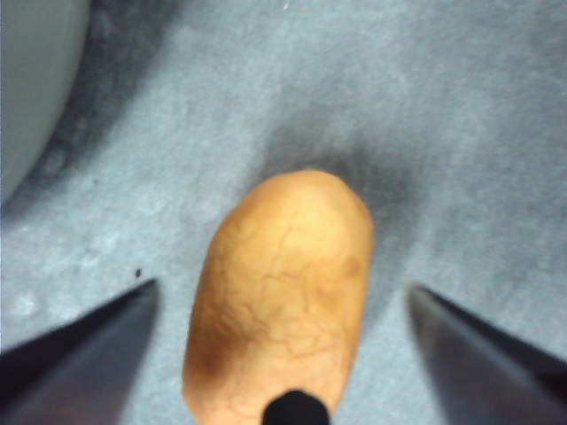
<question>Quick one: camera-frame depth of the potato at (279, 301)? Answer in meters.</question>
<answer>around 0.111m</answer>
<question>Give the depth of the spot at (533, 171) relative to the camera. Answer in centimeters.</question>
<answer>around 15.4cm</answer>
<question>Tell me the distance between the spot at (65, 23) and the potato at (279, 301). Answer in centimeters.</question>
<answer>around 11.5cm</answer>
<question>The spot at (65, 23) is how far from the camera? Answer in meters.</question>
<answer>around 0.132m</answer>
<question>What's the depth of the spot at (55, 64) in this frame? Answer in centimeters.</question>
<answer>around 13.4cm</answer>
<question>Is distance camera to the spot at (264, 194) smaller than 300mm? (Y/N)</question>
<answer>Y</answer>
